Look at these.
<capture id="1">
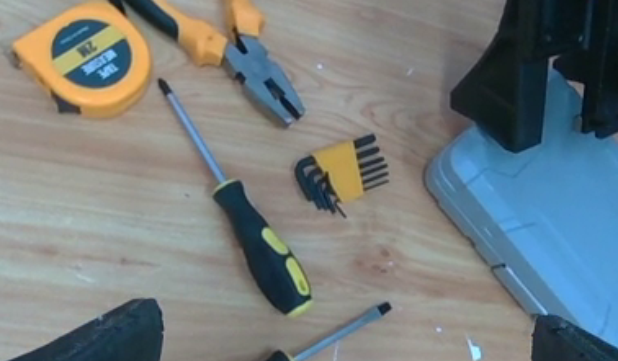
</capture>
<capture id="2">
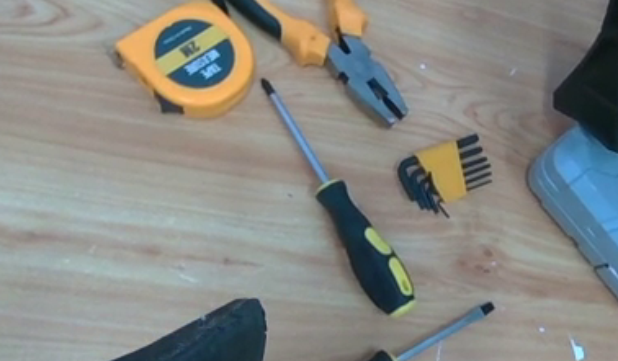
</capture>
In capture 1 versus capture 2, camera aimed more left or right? right
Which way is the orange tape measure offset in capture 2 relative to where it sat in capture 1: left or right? right
